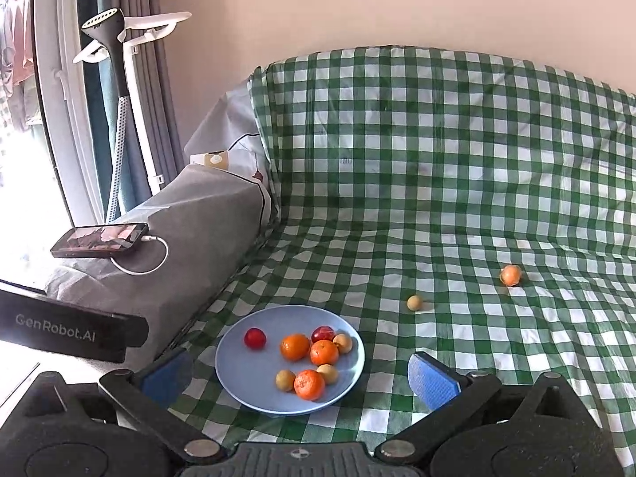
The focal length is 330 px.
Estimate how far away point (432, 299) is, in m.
0.518
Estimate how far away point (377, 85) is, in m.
0.628
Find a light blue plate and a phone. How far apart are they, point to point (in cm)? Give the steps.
Light blue plate: pixel (256, 398), depth ~ 37.1 cm
Phone: pixel (100, 239), depth ~ 40.6 cm
Gap in the image plane ~ 30.3 cm
Depth gap = 40.6 - 37.1 = 3.5 cm
Distance = sqrt(gap in the image plane**2 + depth gap**2) = sqrt(30.3**2 + 3.5**2) = 30.5 cm
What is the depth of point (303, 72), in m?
0.675
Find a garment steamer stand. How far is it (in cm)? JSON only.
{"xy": [120, 88], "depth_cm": 65.4}
